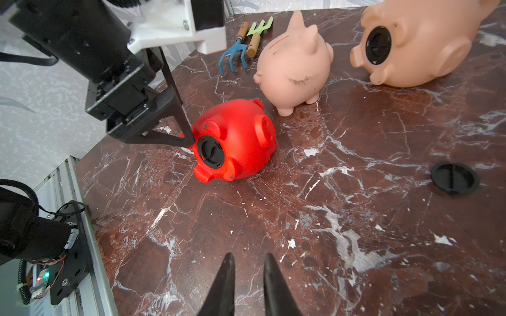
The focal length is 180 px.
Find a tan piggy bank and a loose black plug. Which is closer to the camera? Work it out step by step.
Tan piggy bank: pixel (295, 73), depth ≈ 25.3 cm
Loose black plug: pixel (454, 178), depth ≈ 18.9 cm
Depths: 18.9 < 25.3
Answer: loose black plug
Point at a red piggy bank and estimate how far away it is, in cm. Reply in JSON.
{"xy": [241, 147], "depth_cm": 21.1}
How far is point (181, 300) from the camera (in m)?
0.226
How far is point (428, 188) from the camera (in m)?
0.194
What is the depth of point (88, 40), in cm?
13.5
